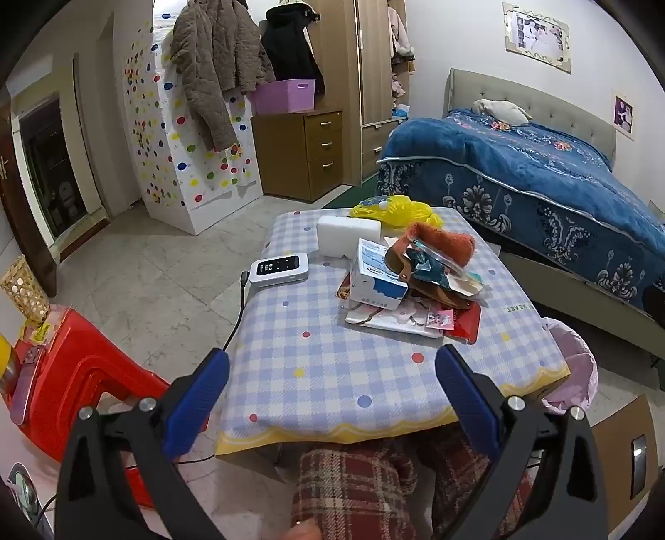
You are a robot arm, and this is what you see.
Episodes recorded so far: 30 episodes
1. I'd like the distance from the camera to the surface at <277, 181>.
about 64.6 inches
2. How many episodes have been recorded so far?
So far, 30 episodes have been recorded.
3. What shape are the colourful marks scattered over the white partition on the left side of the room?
They are round dots.
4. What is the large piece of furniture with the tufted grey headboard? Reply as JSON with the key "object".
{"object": "bed"}
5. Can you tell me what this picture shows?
It shows a bedroom seen over a table with a checked cloth and a pile of small items on it, with a bed, a red plastic stool, hanging jackets and two dark gripper arms with blue pads around it.
